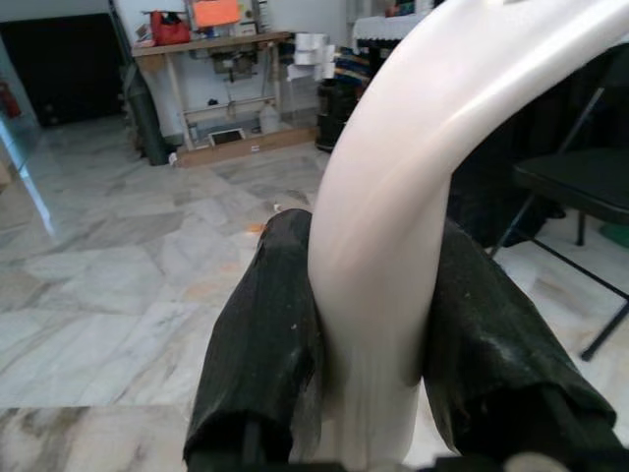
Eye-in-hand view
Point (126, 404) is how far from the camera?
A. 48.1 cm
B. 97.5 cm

B

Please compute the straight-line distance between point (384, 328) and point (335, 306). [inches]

0.4 in.

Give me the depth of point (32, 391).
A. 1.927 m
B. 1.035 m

B

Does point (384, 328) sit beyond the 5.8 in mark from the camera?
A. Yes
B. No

B

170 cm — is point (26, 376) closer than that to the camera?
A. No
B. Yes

B

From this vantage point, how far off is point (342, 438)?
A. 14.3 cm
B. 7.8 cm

B

